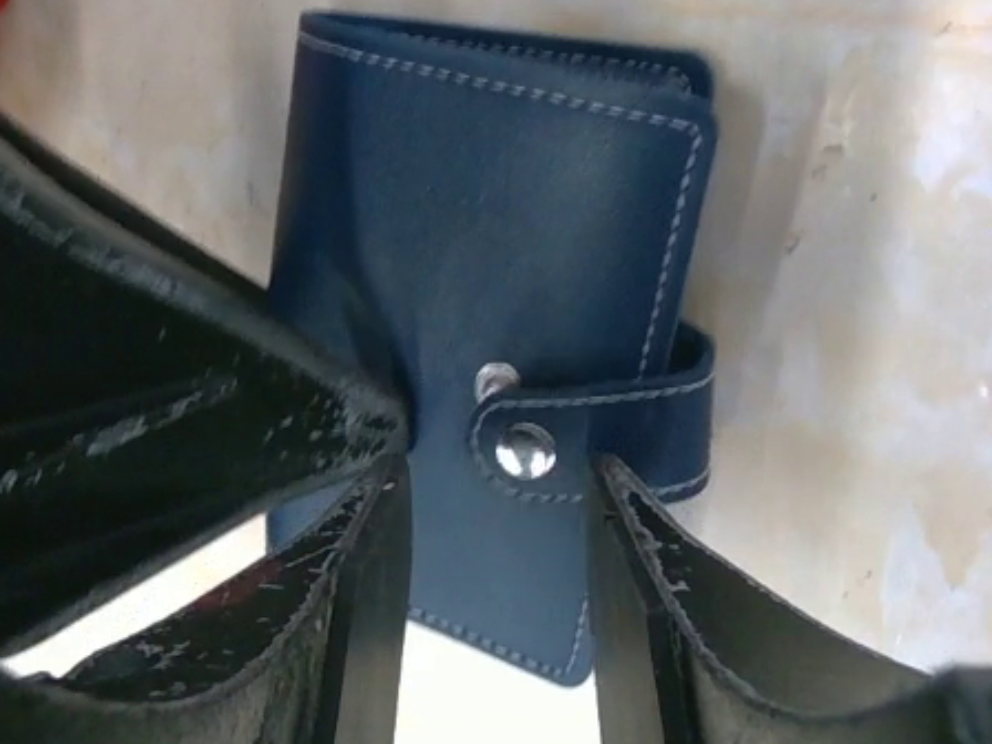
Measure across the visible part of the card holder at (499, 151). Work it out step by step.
True size ≈ 10.7 cm
Edges: (465, 641), (520, 34)
Size in the image = sqrt((520 - 465)^2 + (641 - 34)^2) = 609 px
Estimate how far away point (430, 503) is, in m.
0.168
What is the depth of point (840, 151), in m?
0.146
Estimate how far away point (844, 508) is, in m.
0.159
